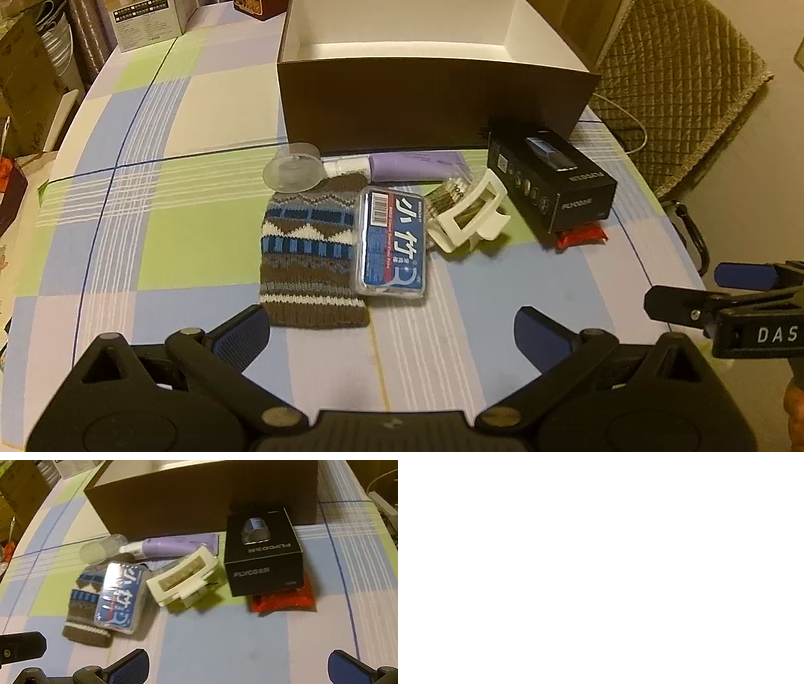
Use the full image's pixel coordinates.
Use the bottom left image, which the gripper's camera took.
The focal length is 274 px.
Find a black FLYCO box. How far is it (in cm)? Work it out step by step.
Location: (263, 556)
Opposite edges: (224, 556), (300, 544)
Size in pixels = sqrt((300 - 224)**2 + (556 - 544)**2) = 77 px
Actual size ~ 7.9 cm
Depth = focal length * actual size / size in pixels = 274 * 7.9 / 77 = 28.1 cm
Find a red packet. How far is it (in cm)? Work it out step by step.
Location: (283, 600)
Opposite edges: (254, 596), (313, 590)
Size in pixels = sqrt((313 - 254)**2 + (596 - 590)**2) = 59 px
Actual size ~ 6.8 cm
Depth = focal length * actual size / size in pixels = 274 * 6.8 / 59 = 31.6 cm
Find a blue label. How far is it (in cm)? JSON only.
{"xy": [119, 600], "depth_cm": 31.1}
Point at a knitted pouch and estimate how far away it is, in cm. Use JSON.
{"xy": [83, 611], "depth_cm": 33.1}
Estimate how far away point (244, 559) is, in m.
0.270
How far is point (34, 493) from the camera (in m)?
1.120
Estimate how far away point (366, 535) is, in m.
0.361
